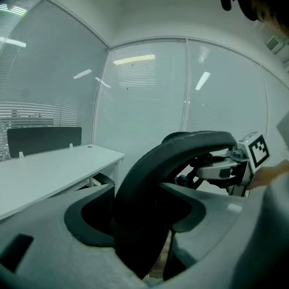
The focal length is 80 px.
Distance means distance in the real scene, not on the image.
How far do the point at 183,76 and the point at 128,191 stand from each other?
1134 mm

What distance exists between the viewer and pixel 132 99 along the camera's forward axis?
0.921m

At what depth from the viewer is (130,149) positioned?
101.7cm

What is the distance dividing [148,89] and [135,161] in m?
0.863

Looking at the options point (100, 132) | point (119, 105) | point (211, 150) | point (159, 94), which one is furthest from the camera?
point (100, 132)

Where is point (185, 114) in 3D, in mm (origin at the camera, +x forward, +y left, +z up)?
(818, -433, 310)

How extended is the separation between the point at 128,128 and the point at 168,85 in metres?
0.667

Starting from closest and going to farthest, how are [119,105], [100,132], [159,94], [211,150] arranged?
[211,150] < [159,94] < [119,105] < [100,132]

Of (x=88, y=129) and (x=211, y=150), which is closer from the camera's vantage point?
(x=211, y=150)

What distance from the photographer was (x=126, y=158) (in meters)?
1.048

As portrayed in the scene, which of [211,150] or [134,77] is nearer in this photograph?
[211,150]

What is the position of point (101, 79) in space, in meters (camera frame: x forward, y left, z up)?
(0.982, 0.626, 0.980)

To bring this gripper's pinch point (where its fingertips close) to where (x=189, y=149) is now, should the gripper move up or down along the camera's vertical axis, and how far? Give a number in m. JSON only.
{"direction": "up", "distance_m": 0.047}

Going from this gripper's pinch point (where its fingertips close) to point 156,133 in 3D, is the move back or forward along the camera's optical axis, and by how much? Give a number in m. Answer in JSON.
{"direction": "forward", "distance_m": 0.806}

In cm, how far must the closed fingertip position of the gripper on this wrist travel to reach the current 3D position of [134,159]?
92.9

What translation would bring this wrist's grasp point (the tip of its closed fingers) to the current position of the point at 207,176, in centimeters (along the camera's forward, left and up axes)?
(3.7, -13.2, -1.3)

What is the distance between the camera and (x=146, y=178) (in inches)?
2.79

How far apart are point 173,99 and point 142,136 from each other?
0.525 metres

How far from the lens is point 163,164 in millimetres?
71

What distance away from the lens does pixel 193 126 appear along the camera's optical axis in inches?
32.19

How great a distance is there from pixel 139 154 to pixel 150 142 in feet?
0.642

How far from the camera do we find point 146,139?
95.3 cm

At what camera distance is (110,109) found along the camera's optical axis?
1.010m

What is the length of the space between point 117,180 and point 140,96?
1.065 metres

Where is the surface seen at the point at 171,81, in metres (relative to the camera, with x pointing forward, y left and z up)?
(0.792, -0.312, 0.686)

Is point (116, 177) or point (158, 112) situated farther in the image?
point (116, 177)

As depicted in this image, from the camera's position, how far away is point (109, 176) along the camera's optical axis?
115.3 cm
